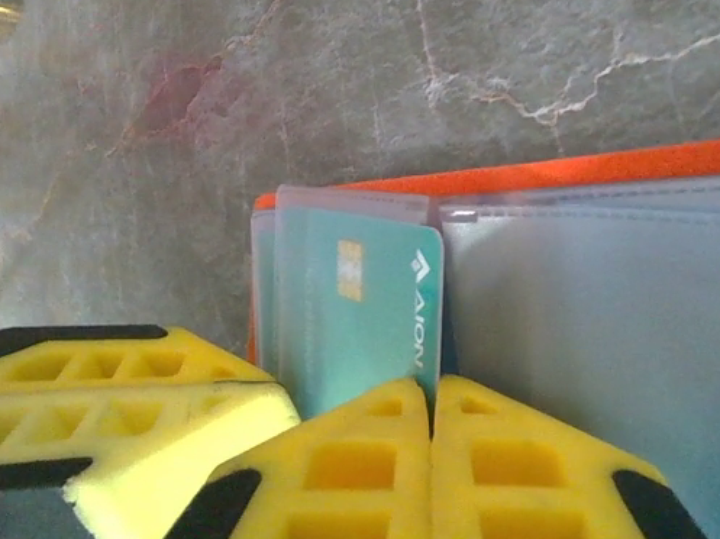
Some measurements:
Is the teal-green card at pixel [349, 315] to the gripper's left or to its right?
Left
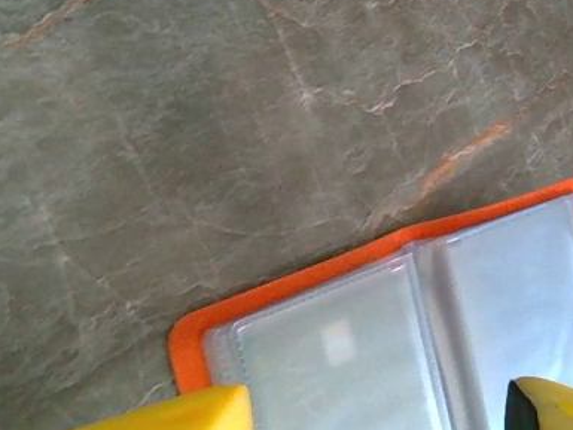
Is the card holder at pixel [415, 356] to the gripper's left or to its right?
Right
